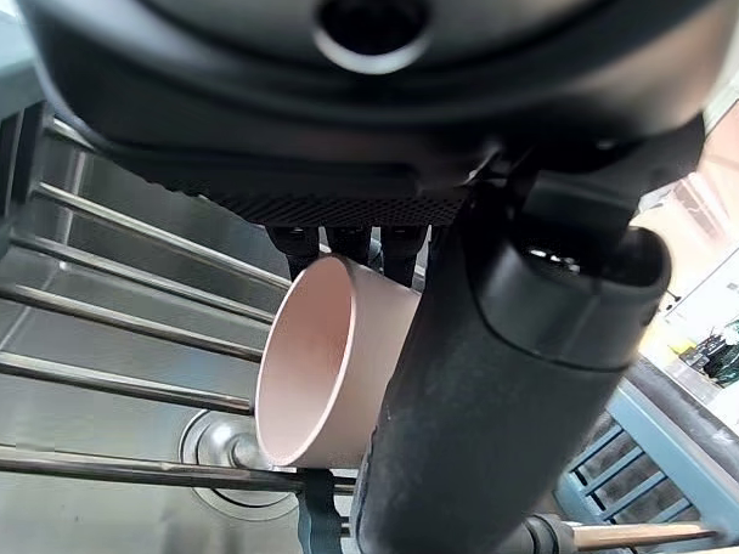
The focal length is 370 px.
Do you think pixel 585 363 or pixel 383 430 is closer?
pixel 585 363

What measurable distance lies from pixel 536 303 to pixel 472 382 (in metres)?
0.018

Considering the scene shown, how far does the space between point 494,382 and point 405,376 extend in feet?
0.065

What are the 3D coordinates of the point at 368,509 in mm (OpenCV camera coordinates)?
(0, 58, 89)

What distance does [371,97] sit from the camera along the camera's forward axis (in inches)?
1.87

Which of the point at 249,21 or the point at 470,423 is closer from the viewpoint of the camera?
the point at 249,21

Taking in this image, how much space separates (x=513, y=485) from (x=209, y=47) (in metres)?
0.083

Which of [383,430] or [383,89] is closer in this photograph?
[383,89]

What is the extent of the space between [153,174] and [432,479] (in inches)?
2.95

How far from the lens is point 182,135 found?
0.053 meters

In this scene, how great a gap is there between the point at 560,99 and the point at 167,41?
4.6 centimetres

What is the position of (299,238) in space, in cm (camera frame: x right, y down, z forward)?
(-2.8, -1.5, 15.2)

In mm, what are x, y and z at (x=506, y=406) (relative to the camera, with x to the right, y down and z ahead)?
(23, 22, 60)

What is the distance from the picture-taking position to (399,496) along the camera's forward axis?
0.078 metres

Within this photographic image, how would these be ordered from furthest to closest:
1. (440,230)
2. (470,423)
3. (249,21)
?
1. (440,230)
2. (470,423)
3. (249,21)

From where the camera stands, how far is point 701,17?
0.038 metres

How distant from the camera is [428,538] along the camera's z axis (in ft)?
0.260

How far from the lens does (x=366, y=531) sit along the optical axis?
0.090 metres

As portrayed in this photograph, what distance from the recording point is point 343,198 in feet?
0.254

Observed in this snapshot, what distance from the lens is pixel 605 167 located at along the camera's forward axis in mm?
49

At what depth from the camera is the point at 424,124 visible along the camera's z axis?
49 mm

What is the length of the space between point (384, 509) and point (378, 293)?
63 millimetres

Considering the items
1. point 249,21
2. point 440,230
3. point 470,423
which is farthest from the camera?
point 440,230
